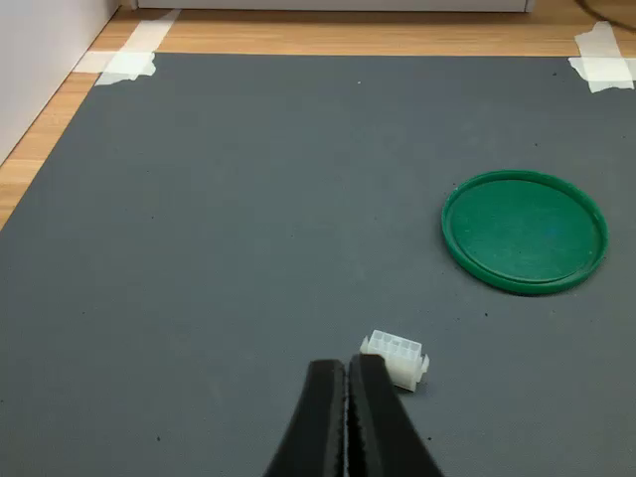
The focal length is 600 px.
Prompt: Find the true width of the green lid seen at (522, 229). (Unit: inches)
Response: 3.4

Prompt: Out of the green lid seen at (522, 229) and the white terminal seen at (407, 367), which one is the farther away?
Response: green lid

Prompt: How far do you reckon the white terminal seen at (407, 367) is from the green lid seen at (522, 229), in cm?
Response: 11.6

